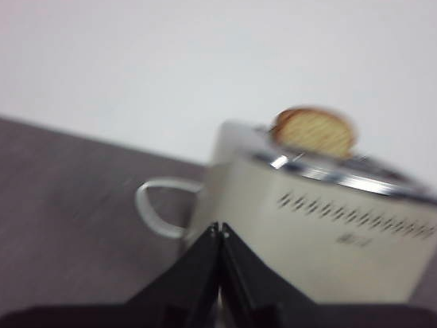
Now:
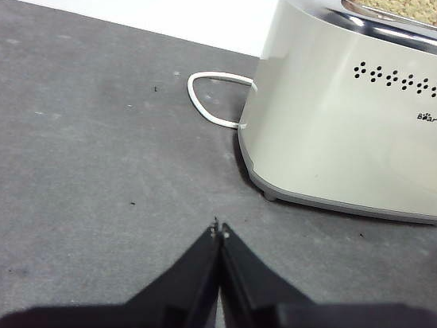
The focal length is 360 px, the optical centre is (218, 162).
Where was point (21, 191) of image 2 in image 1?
out of view
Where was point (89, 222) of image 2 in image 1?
out of view
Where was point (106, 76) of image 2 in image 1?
[55, 187]
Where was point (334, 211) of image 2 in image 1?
out of view
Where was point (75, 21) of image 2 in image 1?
[29, 131]
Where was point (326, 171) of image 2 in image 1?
hidden
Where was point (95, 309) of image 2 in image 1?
on the gripper
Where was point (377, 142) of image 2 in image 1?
[305, 262]
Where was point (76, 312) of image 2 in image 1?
on the gripper
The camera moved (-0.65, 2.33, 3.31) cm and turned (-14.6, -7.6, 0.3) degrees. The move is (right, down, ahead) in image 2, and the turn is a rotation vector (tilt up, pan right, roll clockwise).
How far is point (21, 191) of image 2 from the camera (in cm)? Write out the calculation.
Match in image 1: out of view, so can't triangulate
Estimated depth: about 29.6 cm
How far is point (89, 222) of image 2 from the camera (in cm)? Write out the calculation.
Match in image 1: out of view, so can't triangulate
Estimated depth: about 28.7 cm
